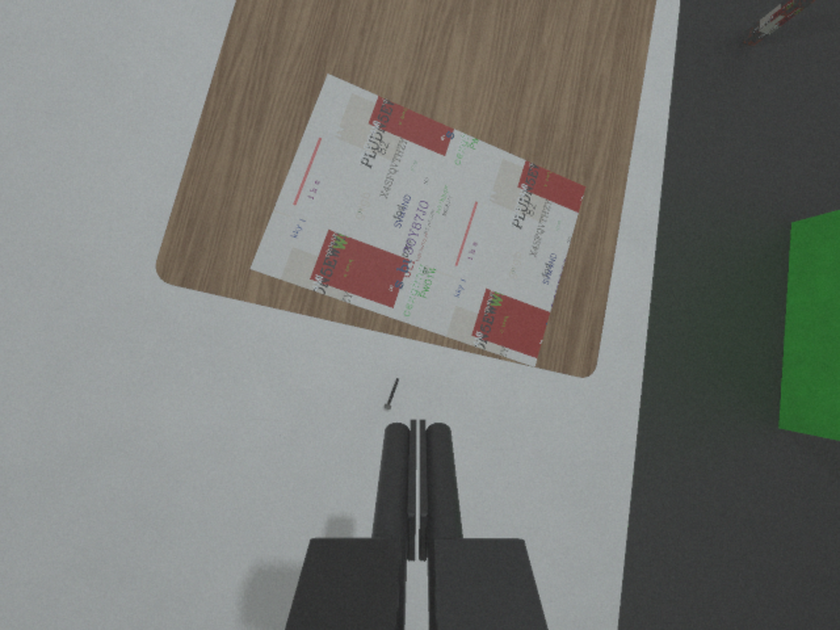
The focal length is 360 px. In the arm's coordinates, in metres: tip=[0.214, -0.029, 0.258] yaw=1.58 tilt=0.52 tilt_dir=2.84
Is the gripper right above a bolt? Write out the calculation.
Bolt: at (393, 391)
Going straight down, the gripper lands at: (375, 374)
Offset right in the image ≈ 0.017 m
Offset up in the image ≈ -0.016 m
Image right, in the arm's axes = (cos(yaw), sin(yaw)) = (cos(1.58), sin(1.58)) = (-0.009, 1.000)
Image up, in the arm's axes = (-sin(yaw), cos(yaw)) = (-1.000, -0.009)
Move = offset right × image right + offset up × image up = 0.017 × (-0.009, 1.000) + (-0.016) × (-1.000, -0.009) = (0.016, 0.017) m
New position = tip + move = (0.214, -0.029) + (0.016, 0.017) = (0.230, -0.012) m
Distance to move = √(0.016² + 0.017²) = 0.023 m
Lined up (within 0.02 m)? 0.023 ≥ 0.02, so no
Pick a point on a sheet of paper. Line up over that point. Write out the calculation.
Sheet of paper: at (421, 223)
Going straight down, the gripper lands at: (375, 374)
Offset right in the image ≈ 0.044 m
Offset up in the image ≈ 0.152 m
Image right, in the arm's axes = (cos(yaw), sin(yaw)) = (cos(1.58), sin(1.58)) = (-0.009, 1.000)
Image up, in the arm's axes = (-sin(yaw), cos(yaw)) = (-1.000, -0.009)
Move = offset right × image right + offset up × image up = 0.044 × (-0.009, 1.000) + 0.152 × (-1.000, -0.009) = (-0.152, 0.043) m
New position = tip + move = (0.214, -0.029) + (-0.152, 0.043) = (0.062, 0.014) m
Distance to move = √((-0.152)² + 0.043²) = 0.158 m
Lined up already (within 0.02 m)? 0.158 ≥ 0.02, so no
